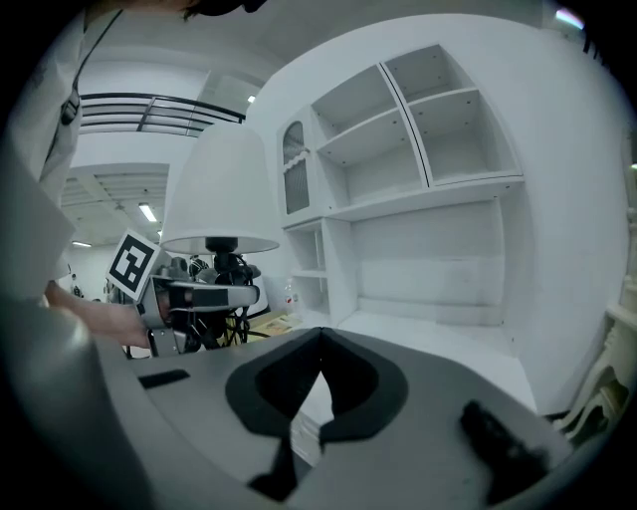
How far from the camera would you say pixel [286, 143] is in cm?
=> 74.6
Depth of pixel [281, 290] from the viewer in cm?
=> 131.6
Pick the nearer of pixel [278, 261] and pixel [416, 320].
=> pixel [416, 320]
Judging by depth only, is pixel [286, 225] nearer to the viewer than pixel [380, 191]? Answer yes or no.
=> no
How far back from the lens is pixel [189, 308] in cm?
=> 12.9
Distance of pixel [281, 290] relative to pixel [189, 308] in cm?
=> 123.3
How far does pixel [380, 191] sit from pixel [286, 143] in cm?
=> 59.9
